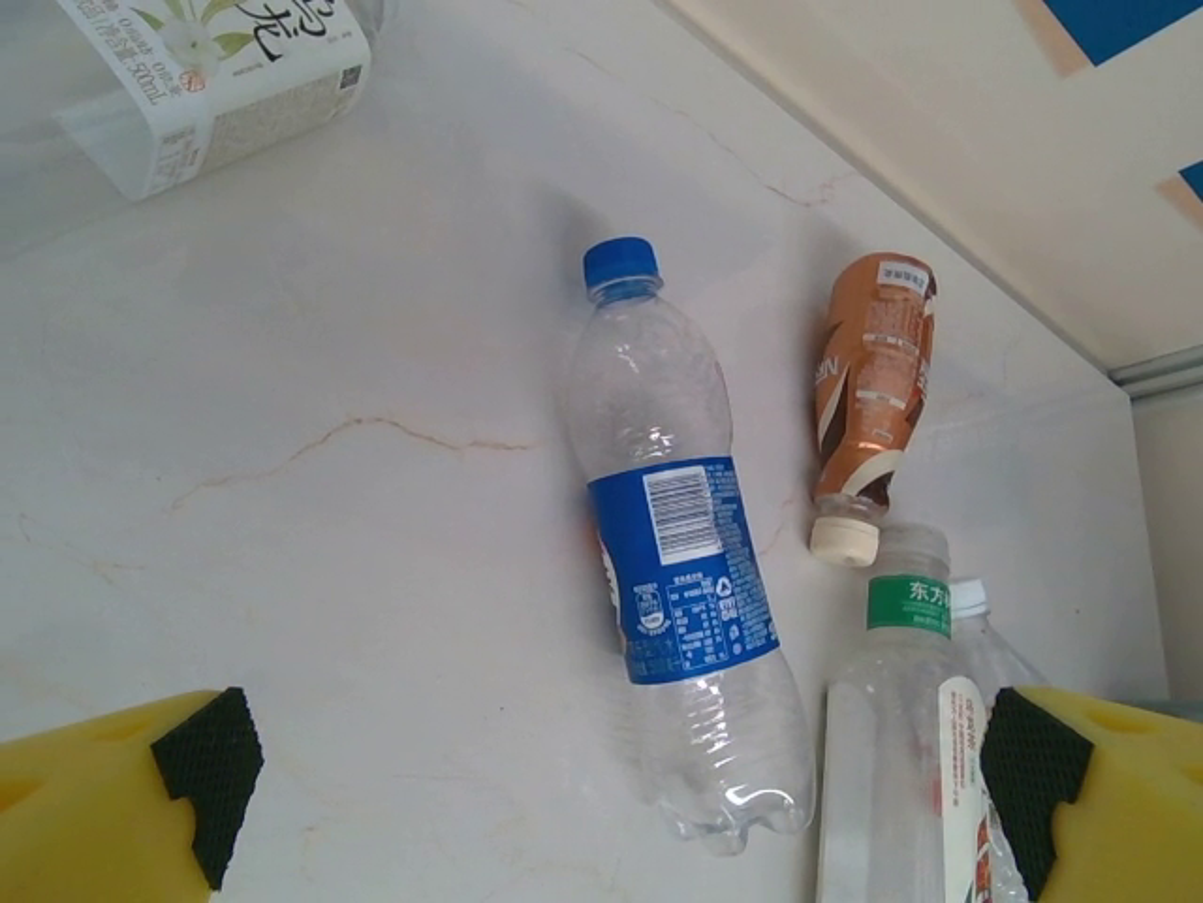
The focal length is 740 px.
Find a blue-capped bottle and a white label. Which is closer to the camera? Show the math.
Blue-capped bottle: pixel (720, 719), depth ≈ 26.0 cm
White label: pixel (222, 76), depth ≈ 20.5 cm
Compare the depths: 20.5 < 26.0
Closer: white label
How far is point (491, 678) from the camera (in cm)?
26.3
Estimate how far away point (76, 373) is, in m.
0.209
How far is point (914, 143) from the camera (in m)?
0.514
